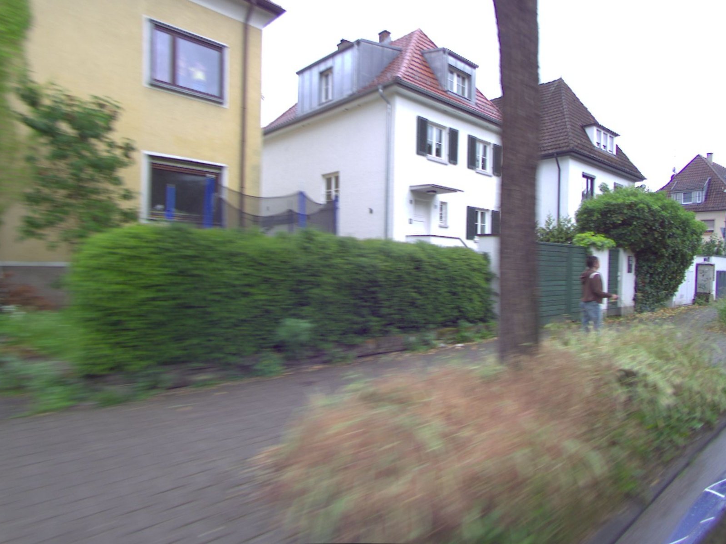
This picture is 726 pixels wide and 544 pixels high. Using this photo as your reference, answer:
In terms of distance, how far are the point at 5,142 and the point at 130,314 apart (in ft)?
22.4

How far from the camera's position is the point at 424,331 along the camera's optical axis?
7.38m

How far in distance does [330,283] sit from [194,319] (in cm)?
185

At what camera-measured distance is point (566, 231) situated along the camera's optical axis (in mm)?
20744

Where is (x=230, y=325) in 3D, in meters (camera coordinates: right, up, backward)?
(-1.61, -0.63, -5.45)

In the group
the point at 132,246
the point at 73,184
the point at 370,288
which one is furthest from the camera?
the point at 73,184

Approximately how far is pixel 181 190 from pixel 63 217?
6.38 meters

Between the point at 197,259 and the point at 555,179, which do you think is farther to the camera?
the point at 555,179

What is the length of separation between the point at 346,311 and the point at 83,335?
322 cm

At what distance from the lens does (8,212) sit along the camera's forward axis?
8733 mm

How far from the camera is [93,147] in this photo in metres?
9.66

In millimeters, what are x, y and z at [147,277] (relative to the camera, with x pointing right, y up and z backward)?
(-2211, -58, -4589)

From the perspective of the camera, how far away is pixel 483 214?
19789 millimetres

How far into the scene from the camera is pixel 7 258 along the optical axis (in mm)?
8763

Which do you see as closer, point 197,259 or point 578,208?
point 197,259

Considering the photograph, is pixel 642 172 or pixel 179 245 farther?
pixel 642 172

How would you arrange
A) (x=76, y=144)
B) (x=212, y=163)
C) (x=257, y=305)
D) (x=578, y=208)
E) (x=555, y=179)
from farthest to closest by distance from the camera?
1. (x=555, y=179)
2. (x=578, y=208)
3. (x=212, y=163)
4. (x=76, y=144)
5. (x=257, y=305)

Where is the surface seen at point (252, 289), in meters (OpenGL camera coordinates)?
(-1.32, -0.19, -5.37)

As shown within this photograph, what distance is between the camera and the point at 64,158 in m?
7.74

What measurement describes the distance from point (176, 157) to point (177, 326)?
725 centimetres

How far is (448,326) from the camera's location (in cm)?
786

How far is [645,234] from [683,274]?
390 cm

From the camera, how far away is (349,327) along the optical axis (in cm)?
640
